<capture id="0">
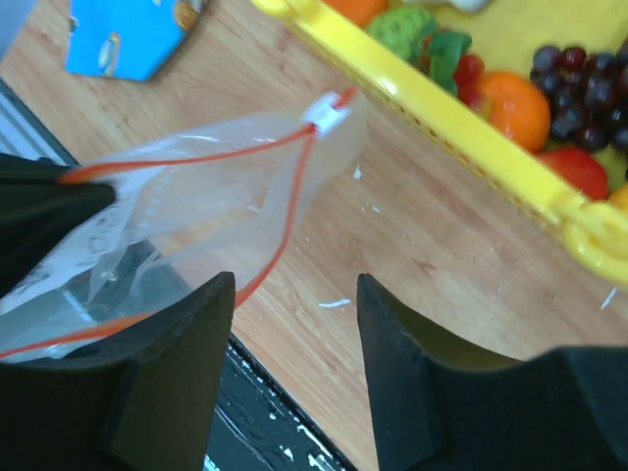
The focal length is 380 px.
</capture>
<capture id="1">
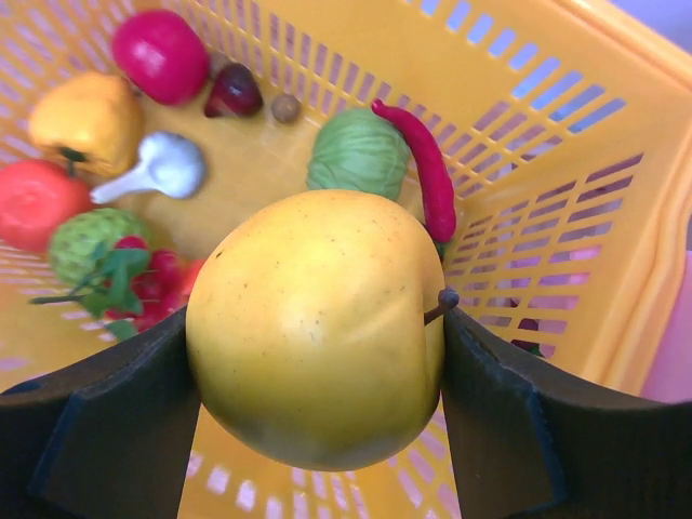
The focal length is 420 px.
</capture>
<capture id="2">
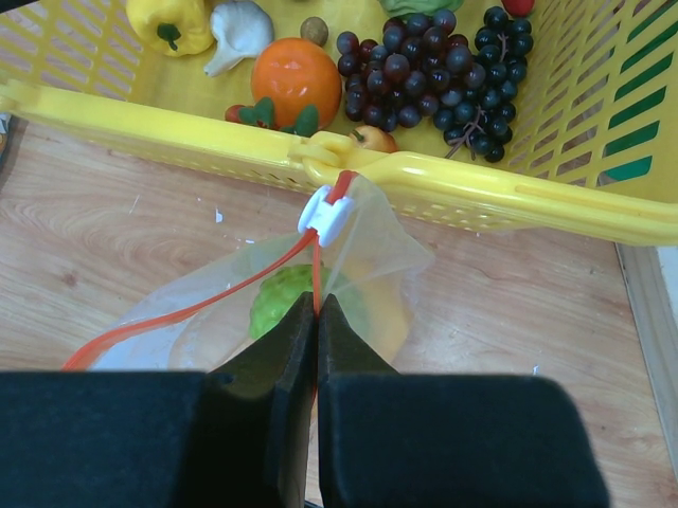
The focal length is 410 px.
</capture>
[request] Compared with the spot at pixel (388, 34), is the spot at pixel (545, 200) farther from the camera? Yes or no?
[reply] No.
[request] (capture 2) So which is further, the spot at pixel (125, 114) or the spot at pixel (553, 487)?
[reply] The spot at pixel (125, 114).
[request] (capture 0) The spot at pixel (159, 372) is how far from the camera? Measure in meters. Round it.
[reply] ~0.08 metres.
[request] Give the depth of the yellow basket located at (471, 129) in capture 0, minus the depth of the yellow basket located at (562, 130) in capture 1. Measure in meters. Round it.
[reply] -0.14 metres.
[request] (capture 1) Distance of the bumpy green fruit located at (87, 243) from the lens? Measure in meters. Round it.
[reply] ~0.31 metres.
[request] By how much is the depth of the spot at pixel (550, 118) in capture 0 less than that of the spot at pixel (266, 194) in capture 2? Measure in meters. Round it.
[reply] 0.11 metres.
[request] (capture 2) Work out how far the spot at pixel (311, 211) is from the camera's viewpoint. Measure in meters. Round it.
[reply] ~0.12 metres.
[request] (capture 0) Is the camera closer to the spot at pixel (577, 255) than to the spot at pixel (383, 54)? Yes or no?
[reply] Yes.
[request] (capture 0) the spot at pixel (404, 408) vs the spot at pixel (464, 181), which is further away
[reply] The spot at pixel (464, 181).
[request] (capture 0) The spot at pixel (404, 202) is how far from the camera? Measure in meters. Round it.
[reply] ~0.38 metres.
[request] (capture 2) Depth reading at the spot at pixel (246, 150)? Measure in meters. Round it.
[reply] ~0.17 metres.
